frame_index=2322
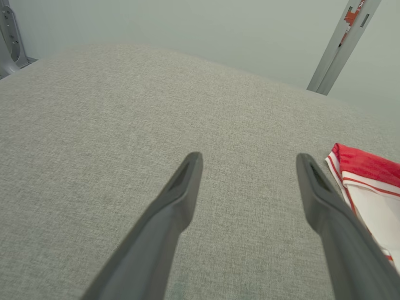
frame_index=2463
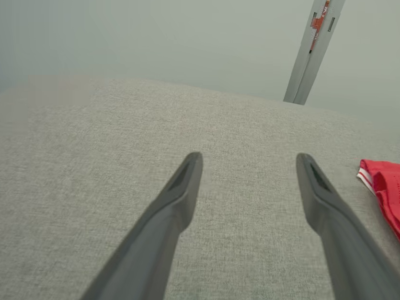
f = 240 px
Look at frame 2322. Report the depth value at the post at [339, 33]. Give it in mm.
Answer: 584
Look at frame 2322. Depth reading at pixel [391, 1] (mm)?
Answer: 501
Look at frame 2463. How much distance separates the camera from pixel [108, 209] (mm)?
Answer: 202
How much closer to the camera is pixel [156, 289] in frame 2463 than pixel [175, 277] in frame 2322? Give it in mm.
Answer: 101
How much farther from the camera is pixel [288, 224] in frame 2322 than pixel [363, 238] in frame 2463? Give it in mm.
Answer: 140
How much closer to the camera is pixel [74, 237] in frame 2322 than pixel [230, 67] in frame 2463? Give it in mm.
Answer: 493
